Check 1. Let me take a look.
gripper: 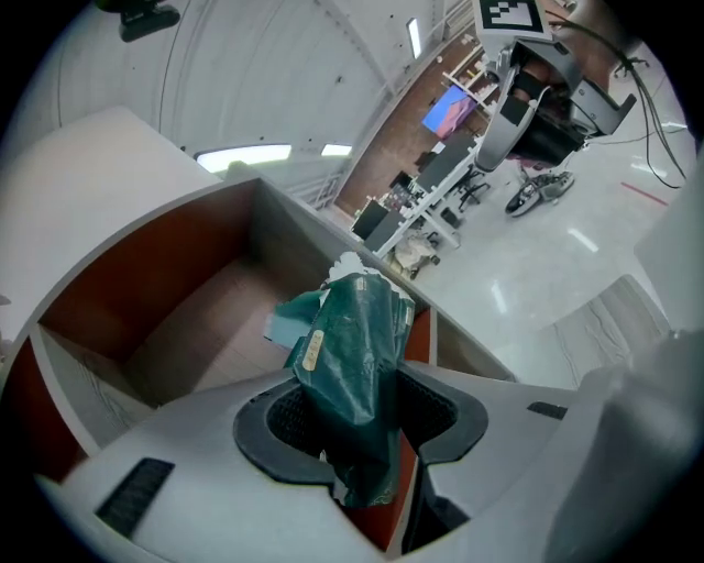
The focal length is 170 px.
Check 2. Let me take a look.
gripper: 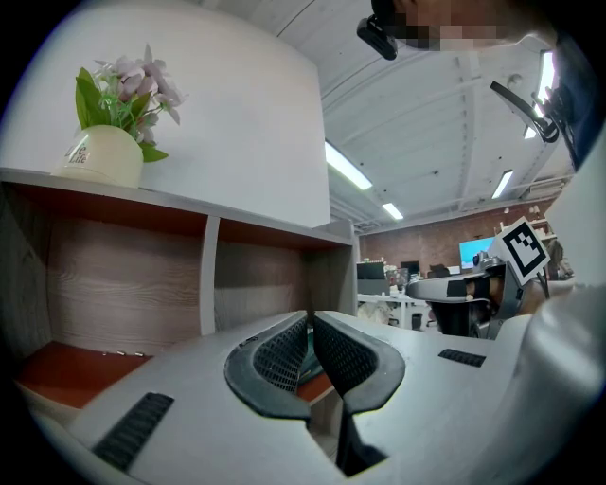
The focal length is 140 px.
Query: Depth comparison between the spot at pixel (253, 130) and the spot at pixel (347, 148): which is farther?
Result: The spot at pixel (347, 148)
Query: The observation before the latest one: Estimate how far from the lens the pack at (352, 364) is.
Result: ~0.08 m
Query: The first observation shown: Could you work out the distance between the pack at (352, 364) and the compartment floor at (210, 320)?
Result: ~0.20 m
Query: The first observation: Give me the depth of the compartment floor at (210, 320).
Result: ~0.17 m
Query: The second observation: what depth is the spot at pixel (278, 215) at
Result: ~0.33 m
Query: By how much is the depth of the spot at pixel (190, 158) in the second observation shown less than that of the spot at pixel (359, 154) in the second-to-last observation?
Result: 3.67 m
